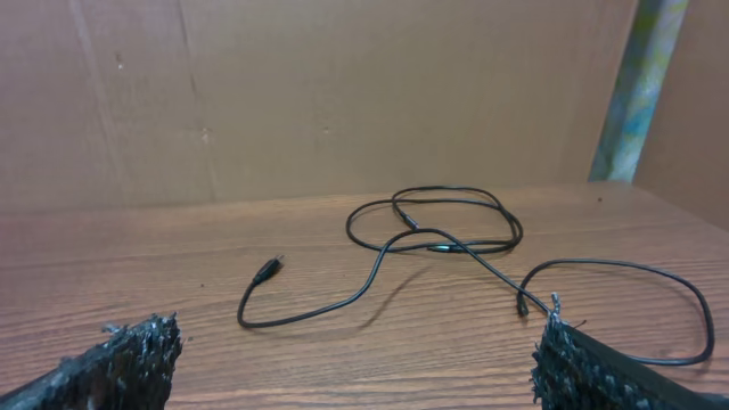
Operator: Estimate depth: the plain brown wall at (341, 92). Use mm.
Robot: The camera is 573mm from the plain brown wall at (341, 92).
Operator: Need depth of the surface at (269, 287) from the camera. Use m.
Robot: The camera is 0.412m from the surface at (269, 287).
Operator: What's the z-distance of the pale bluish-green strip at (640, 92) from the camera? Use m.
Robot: It's roughly 0.632m from the lens.
